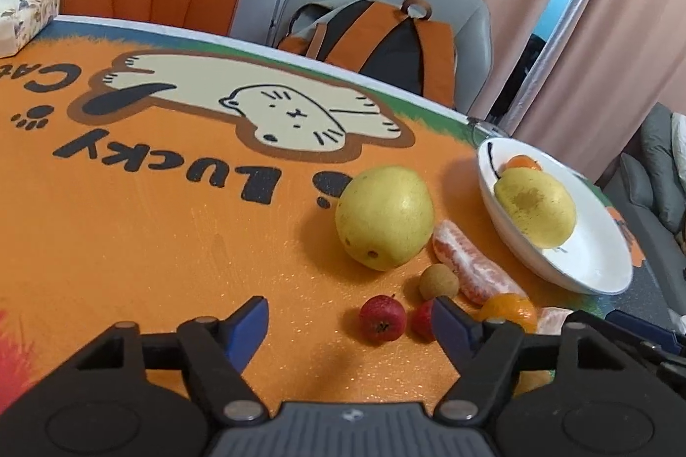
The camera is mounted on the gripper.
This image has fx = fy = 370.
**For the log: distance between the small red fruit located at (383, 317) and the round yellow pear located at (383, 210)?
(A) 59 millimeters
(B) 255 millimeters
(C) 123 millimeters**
(A) 59 millimeters

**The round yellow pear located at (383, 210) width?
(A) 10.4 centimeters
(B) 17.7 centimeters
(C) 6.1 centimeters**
(C) 6.1 centimeters

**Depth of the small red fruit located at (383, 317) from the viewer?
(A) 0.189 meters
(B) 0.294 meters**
(A) 0.189 meters

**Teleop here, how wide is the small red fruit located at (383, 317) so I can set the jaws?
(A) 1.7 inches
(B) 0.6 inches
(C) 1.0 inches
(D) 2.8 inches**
(C) 1.0 inches

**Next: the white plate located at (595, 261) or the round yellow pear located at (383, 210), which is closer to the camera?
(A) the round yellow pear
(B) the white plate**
(A) the round yellow pear

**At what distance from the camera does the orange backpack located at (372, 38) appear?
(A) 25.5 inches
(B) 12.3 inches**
(A) 25.5 inches

